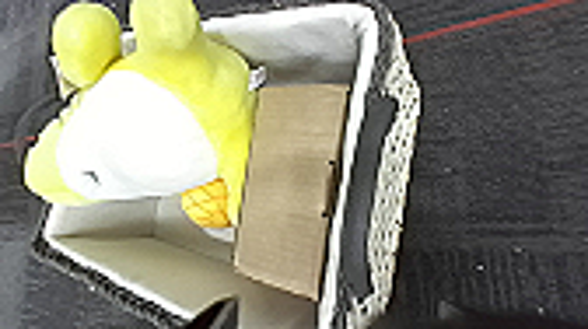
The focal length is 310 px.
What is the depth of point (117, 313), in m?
0.541
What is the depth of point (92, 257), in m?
0.344
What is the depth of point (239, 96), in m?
0.279
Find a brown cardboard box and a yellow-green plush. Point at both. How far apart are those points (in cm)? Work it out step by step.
Brown cardboard box: at (302, 113), depth ≈ 24.6 cm
Yellow-green plush: at (152, 138), depth ≈ 26.7 cm
Gap across the image ≈ 13.2 cm
Depth gap = 26.7 − 24.6 = 2.1 cm
Straight-line distance = √(gap across the image² + depth gap²) = √(13.2² + 2.1²) = 13.4 cm
